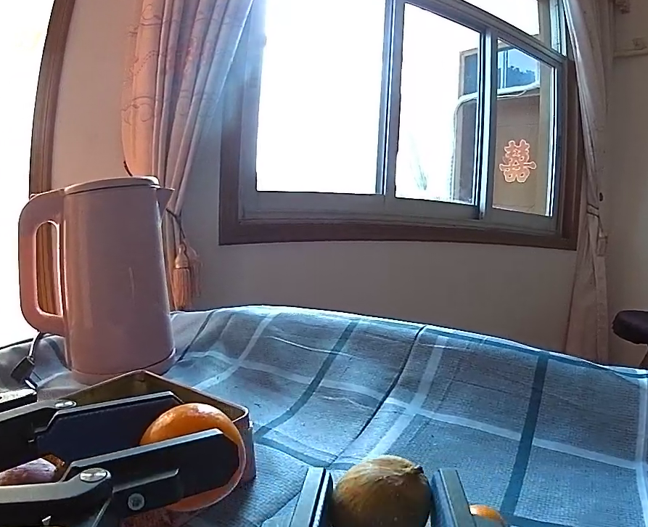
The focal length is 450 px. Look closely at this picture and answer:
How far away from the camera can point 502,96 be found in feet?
6.313

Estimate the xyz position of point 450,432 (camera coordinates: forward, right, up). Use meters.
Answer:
(0.337, 0.104, -0.137)

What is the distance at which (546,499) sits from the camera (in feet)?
0.801

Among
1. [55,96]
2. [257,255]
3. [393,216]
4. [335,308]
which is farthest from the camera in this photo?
[393,216]

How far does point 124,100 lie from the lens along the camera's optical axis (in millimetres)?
1063

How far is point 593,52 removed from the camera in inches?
71.94

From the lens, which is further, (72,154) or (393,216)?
(393,216)

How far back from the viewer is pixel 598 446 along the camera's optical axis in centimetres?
29.5

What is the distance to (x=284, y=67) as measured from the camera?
54.58 inches

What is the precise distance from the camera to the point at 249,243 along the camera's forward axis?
131.2 cm

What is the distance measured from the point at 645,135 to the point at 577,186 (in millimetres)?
564

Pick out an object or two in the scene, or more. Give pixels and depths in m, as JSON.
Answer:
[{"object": "yellow-green round fruit", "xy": [382, 505], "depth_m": 0.095}, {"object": "pink kettle", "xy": [101, 280], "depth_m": 0.457}]

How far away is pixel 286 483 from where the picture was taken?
0.276 m

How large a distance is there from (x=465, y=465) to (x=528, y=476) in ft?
0.163

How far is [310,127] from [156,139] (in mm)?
573

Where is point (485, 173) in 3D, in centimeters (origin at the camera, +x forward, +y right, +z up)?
(182.8, 68.1, 41.3)

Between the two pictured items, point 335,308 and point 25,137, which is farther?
point 335,308

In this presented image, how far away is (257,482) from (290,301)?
1118mm
